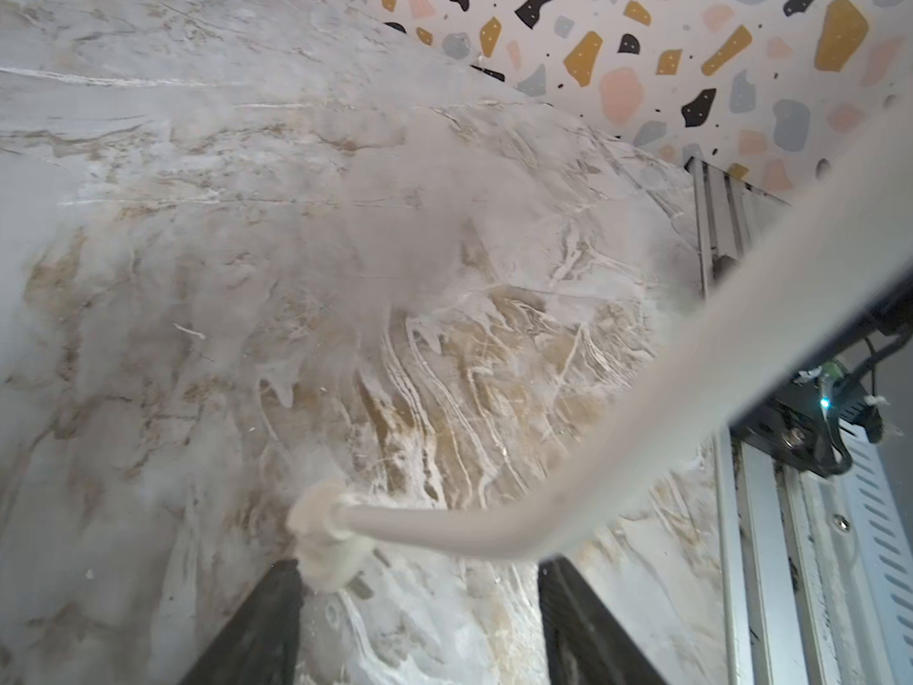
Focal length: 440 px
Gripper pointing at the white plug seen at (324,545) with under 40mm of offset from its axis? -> no
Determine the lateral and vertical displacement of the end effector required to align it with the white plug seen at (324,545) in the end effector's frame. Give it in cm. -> left: 4.2; down: 7.4
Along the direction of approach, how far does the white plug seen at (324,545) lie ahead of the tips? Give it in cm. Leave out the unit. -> 6.8
